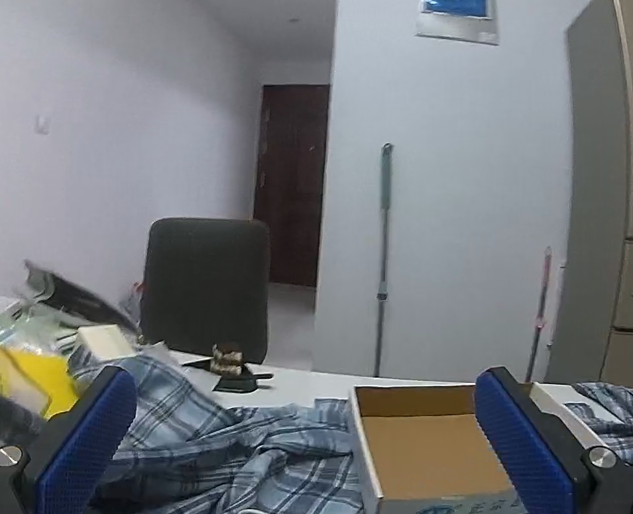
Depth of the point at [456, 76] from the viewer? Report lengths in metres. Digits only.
1.38
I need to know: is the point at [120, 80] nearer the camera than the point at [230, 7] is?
Yes
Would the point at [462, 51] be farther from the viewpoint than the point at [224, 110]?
No
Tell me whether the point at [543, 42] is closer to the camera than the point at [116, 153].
Yes
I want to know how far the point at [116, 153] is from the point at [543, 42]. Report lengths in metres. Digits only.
2.22
